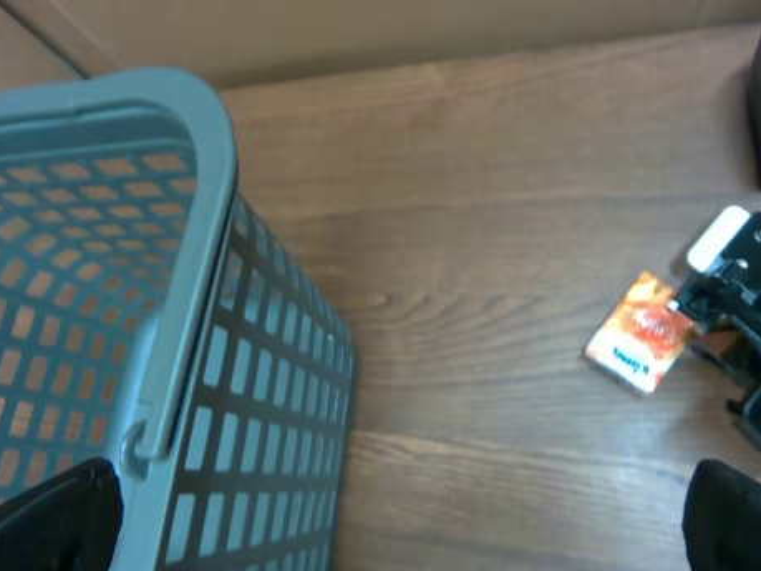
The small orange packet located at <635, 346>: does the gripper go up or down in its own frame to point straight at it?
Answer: down
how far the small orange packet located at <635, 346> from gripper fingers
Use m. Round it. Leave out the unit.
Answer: 0.34
